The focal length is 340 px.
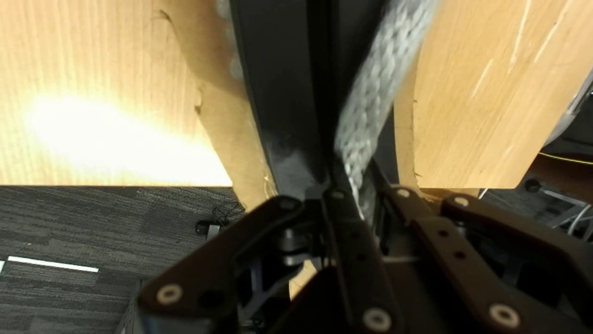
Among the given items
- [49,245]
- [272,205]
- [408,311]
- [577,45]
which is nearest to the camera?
[408,311]

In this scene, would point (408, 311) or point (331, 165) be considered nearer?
point (408, 311)

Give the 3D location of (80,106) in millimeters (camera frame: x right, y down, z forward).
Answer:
(-124, -36, 194)

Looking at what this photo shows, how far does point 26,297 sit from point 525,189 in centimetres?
255.9

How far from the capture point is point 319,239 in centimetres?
12.4

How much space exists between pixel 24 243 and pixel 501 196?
91.61 inches

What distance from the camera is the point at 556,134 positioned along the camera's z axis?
367 millimetres

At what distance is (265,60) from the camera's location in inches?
5.14

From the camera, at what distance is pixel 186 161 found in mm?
231

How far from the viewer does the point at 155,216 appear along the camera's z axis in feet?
4.159

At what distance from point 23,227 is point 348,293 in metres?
1.452

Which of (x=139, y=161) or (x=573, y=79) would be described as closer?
(x=139, y=161)

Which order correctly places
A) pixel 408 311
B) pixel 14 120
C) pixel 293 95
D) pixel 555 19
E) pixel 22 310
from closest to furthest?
1. pixel 408 311
2. pixel 293 95
3. pixel 14 120
4. pixel 555 19
5. pixel 22 310

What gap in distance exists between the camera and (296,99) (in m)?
0.141

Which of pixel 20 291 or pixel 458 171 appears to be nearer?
pixel 458 171

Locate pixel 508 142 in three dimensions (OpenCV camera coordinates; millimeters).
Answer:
(200, -25, 322)

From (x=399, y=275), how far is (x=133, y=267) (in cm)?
148.9

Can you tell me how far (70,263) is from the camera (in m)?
1.277

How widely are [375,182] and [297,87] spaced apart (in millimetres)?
51

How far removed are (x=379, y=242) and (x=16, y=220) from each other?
1.409 metres

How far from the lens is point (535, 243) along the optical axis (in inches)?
3.92

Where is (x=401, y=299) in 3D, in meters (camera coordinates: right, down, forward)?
(0.025, 0.031, 0.081)

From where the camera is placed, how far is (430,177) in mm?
316
